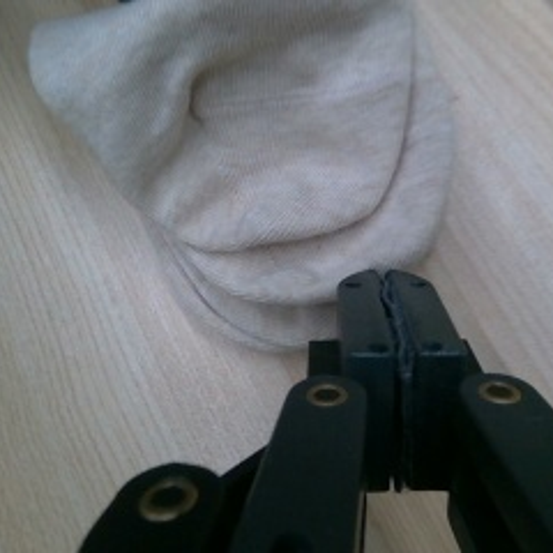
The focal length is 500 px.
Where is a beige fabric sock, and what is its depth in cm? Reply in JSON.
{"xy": [254, 109], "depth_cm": 9.9}
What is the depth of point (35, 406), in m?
0.127
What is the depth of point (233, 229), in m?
0.099
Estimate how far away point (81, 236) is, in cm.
13.9
